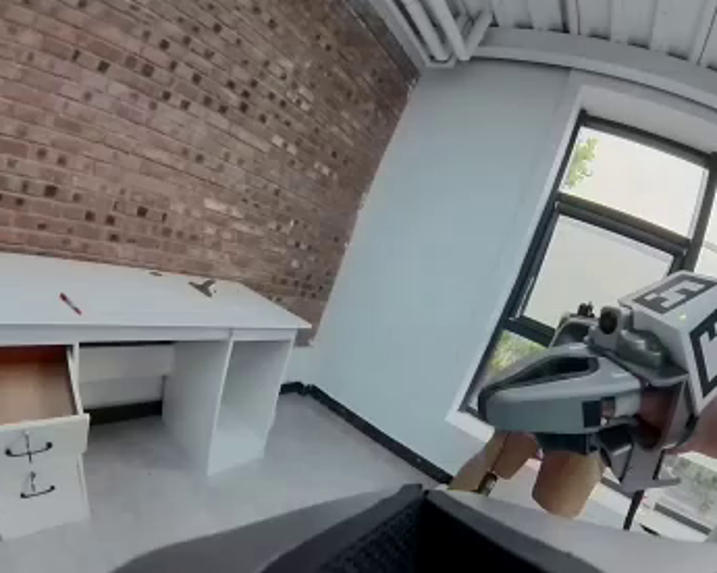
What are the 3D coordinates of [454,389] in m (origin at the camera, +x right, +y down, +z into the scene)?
(0.556, 0.604, 1.714)

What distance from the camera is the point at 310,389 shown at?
7.522 feet

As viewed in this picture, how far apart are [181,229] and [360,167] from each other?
1.232 metres

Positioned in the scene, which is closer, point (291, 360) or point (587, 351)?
point (587, 351)

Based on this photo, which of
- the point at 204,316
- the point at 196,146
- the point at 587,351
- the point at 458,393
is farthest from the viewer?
the point at 458,393

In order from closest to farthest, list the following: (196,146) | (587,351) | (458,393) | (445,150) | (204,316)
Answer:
(587,351) < (204,316) < (196,146) < (458,393) < (445,150)

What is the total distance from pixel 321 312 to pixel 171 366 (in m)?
1.127

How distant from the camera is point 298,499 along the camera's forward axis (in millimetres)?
1214

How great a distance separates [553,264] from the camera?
1757mm

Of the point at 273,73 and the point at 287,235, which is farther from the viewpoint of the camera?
the point at 287,235

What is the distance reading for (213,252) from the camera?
1564mm

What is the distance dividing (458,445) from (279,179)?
1831 mm

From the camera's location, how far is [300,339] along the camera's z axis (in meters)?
2.225

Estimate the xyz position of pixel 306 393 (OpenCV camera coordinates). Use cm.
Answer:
(-40.5, 78.8, 227.2)

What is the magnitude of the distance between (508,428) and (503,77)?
246.4 cm

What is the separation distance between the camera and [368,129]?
2.092 m

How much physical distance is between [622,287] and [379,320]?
1580mm

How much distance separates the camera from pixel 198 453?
121.1cm

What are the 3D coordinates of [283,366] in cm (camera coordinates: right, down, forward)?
(-33.6, 34.5, 136.2)

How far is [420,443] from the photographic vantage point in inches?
69.32

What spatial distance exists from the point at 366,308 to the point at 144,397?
1404mm

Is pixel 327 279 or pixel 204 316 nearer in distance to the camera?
pixel 204 316

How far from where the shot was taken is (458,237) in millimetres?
1865
